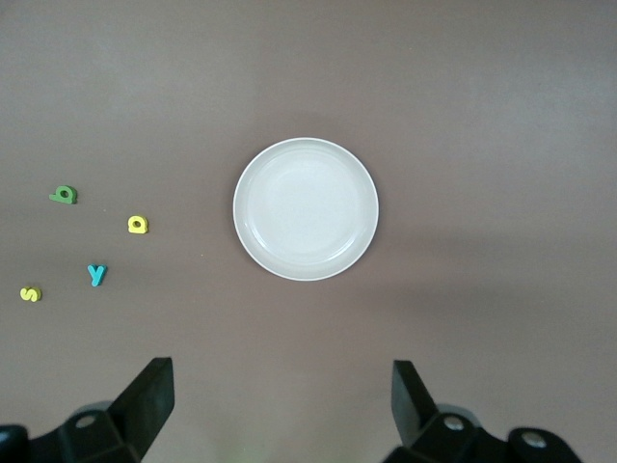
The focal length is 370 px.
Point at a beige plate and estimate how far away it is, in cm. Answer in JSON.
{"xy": [306, 207], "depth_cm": 52.8}
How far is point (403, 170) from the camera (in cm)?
51.9
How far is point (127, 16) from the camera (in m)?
0.48
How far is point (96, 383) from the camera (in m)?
0.60
